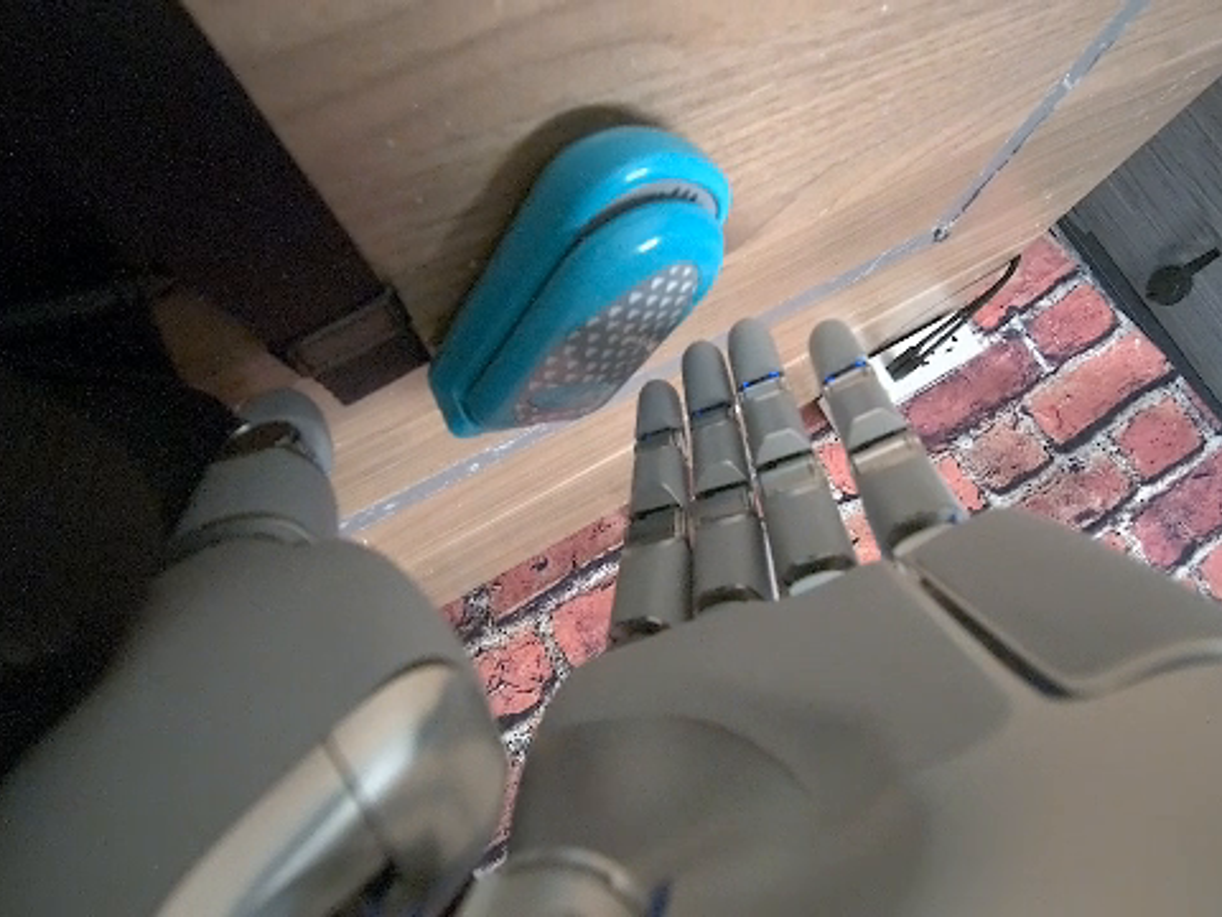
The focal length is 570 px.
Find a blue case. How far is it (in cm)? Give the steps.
Position in the image: (581, 289)
Edge pixels: (507, 428), (682, 138)
Size in pixels = sqrt((682 - 507)^2 + (428 - 138)^2) = 339 px
Actual size ≈ 7.6 cm
Distance = focal length * actual size / size in pixels = 570 * 7.6 / 339 = 12.8 cm
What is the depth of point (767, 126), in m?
0.153
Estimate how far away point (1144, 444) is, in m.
0.582
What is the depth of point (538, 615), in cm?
48.7
